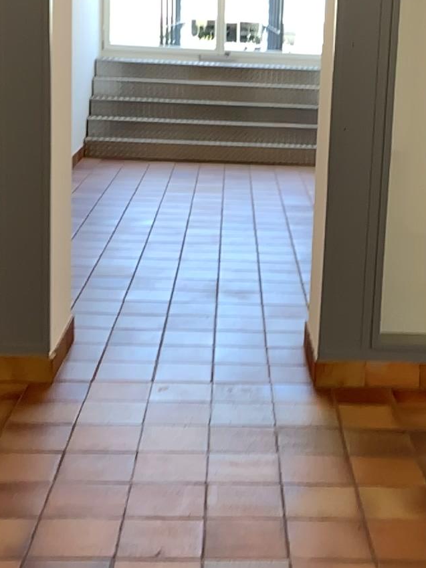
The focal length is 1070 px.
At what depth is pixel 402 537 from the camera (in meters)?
3.36

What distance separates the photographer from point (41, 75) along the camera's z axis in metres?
4.24

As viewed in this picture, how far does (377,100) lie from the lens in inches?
170

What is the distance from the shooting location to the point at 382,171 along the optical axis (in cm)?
457

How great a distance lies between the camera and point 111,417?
168 inches

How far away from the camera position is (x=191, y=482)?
3740mm

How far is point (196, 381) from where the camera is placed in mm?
4682

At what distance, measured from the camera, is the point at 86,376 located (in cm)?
467

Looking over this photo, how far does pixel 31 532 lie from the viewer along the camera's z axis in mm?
3372
